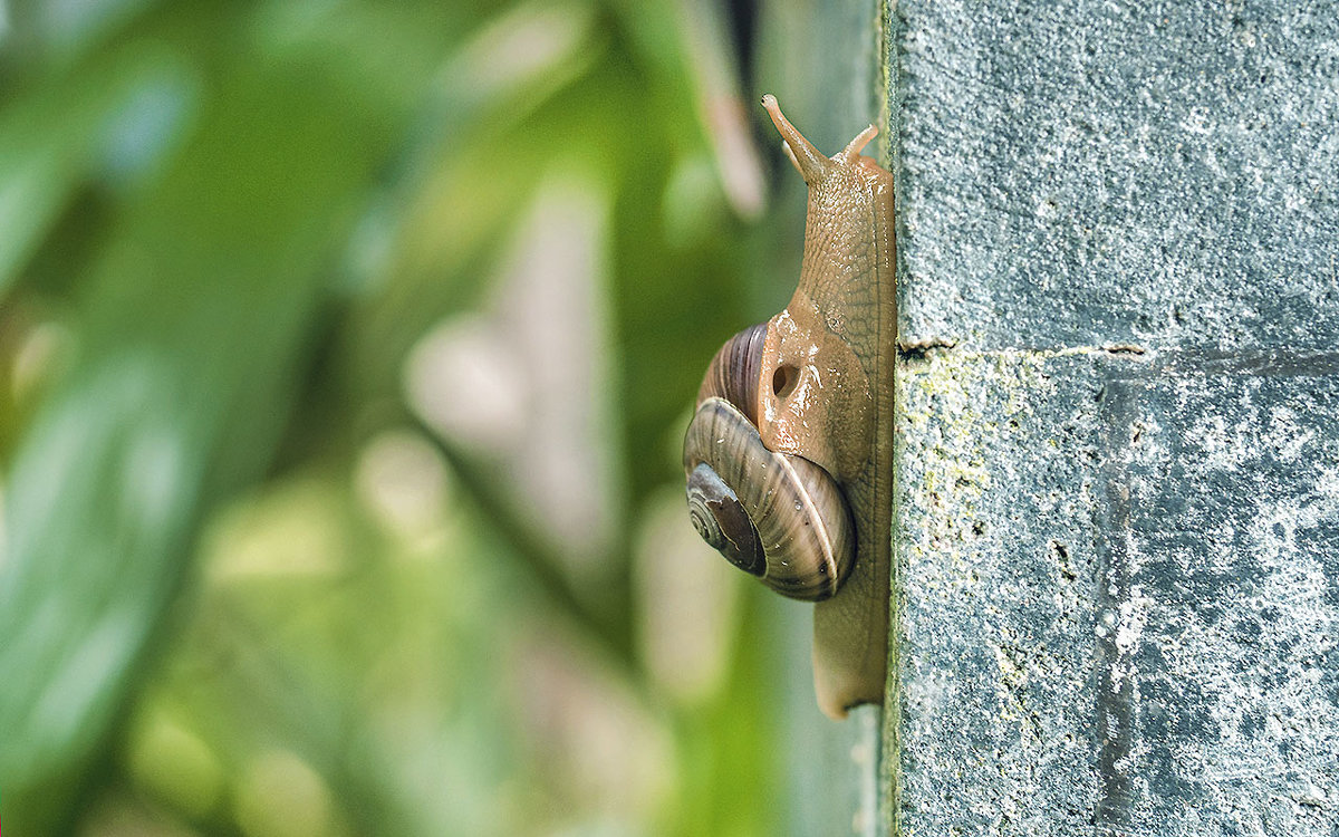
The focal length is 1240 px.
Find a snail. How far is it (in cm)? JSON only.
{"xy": [811, 427], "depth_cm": 10.4}
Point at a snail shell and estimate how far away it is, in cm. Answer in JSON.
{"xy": [761, 487], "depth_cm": 10.2}
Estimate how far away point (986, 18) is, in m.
0.089
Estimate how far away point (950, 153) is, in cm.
8.9
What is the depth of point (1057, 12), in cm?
8.8
